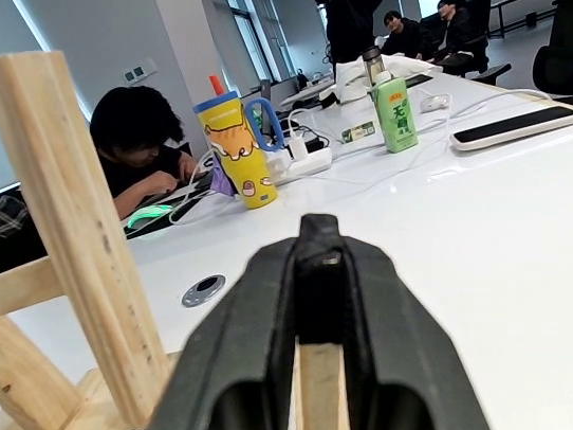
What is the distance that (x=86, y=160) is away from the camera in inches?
6.98

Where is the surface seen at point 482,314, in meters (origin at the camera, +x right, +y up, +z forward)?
(0.136, -0.069, 0.211)

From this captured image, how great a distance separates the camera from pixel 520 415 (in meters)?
0.147

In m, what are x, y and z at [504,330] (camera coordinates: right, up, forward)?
(0.139, -0.074, 0.192)

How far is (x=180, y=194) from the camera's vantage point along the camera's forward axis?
3.597 feet

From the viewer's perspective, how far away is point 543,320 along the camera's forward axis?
0.614 ft

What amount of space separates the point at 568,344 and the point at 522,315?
0.031 metres

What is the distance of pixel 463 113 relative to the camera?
2.162 feet

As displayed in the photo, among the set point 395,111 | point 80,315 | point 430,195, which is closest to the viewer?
point 80,315

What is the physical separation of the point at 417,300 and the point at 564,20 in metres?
2.039

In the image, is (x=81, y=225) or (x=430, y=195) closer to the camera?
(x=81, y=225)

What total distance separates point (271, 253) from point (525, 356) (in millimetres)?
182

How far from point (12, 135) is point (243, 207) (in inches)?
21.09

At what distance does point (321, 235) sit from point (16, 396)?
26.7cm

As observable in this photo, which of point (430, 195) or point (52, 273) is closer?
point (52, 273)

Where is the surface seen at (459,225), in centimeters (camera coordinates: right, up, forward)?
(17.7, -1.0, 31.7)

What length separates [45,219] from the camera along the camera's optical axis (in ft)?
0.551

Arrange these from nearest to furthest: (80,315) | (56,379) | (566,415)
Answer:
(566,415) < (80,315) < (56,379)

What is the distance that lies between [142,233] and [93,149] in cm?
68.2

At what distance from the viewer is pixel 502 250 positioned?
0.849 feet

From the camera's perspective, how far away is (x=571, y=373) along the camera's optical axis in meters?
0.154

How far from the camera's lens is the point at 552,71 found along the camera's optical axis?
4.630 feet
